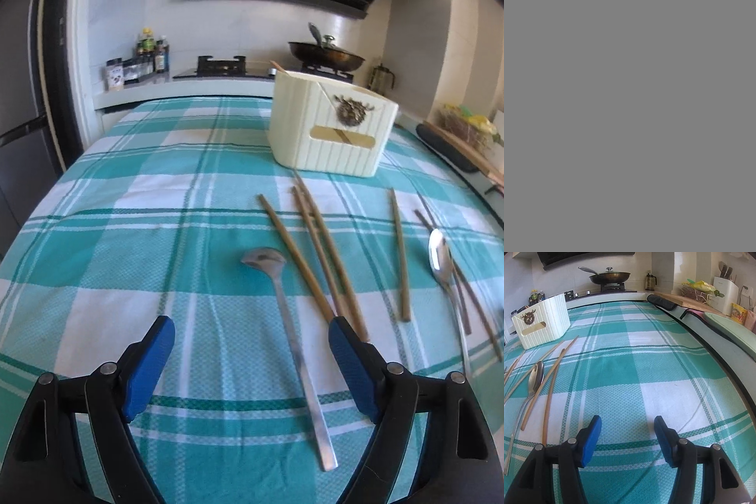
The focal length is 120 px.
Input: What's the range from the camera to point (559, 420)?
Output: roughly 12.2 cm
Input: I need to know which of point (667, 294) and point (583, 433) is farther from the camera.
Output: point (667, 294)
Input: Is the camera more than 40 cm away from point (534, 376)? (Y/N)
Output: N
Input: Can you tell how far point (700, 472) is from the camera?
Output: roughly 7.5 cm
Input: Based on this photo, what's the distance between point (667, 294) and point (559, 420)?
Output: roughly 59.2 cm
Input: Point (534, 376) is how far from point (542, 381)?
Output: roughly 1.9 cm
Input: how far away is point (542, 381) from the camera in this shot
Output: roughly 15.7 cm
